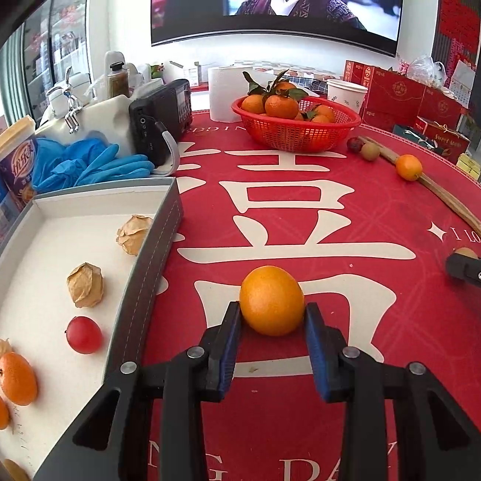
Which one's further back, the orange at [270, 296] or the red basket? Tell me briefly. Probably the red basket.
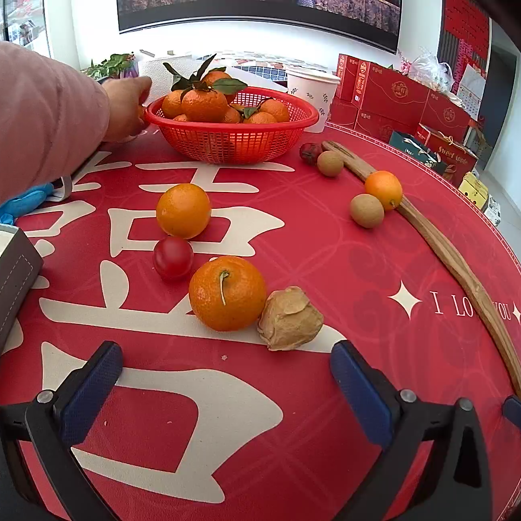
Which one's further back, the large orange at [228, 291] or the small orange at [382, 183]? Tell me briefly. Probably the small orange.
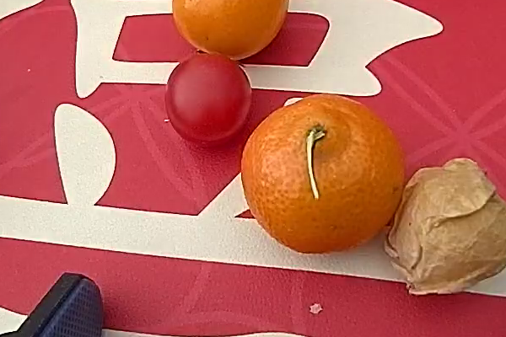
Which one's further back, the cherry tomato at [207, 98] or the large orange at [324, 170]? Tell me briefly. Probably the cherry tomato.
